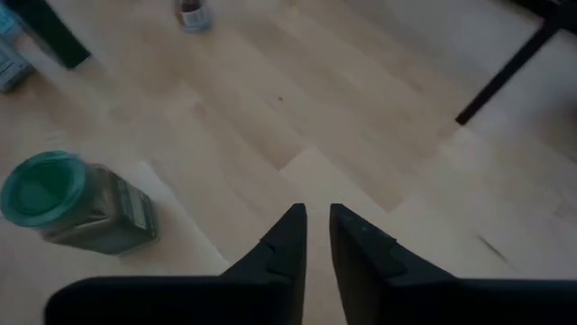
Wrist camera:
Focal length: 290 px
Looking through the camera, the surface at (405, 108) is about 31.1 cm away.
In this image, the depth of the green-lidded jar seen at (73, 203) is roughly 15.9 cm.
The Euclidean distance from the green-lidded jar seen at (73, 203) to the surface at (19, 156) measures 20.0 cm.
Along the camera's viewing axis, the surface at (428, 64) is 33.5 cm out.
